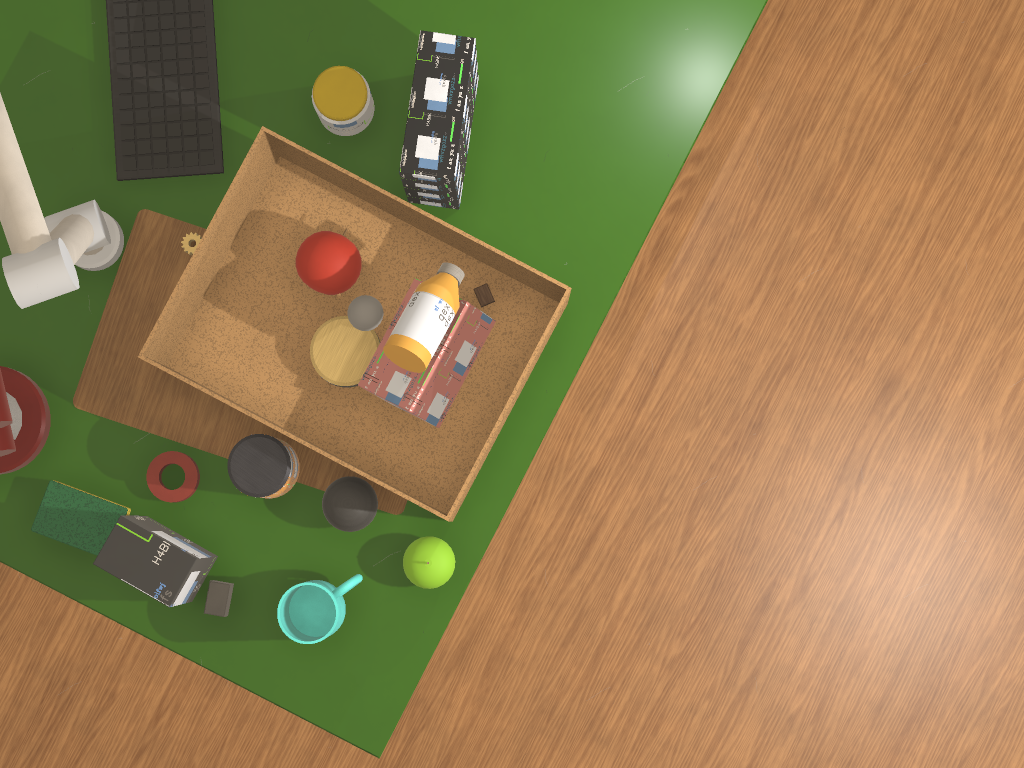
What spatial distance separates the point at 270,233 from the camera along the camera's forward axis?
2575mm

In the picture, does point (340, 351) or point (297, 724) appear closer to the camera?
point (340, 351)

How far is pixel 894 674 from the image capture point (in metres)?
3.199

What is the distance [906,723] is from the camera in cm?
319.4

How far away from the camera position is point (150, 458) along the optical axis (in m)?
2.562

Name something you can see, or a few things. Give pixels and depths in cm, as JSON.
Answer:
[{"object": "jar", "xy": [343, 100], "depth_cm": 248.9}, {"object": "ball", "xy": [365, 313], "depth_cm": 249.5}]

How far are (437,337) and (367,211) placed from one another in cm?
24.1

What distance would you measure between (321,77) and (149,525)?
56.4 cm

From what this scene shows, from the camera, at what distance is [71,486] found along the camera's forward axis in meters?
2.556

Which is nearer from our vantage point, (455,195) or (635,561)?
(455,195)

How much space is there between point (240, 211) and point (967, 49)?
130.7 cm

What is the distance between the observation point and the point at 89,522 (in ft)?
8.299

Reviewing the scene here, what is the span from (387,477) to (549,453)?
2.289 ft

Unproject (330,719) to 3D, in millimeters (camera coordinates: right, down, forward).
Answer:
(-219, 404, 2541)

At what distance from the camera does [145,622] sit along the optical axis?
2.549 metres

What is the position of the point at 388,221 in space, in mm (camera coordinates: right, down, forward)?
(-151, -199, 2576)

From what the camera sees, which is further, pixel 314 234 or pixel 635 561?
pixel 635 561

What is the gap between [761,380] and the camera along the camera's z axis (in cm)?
322.9
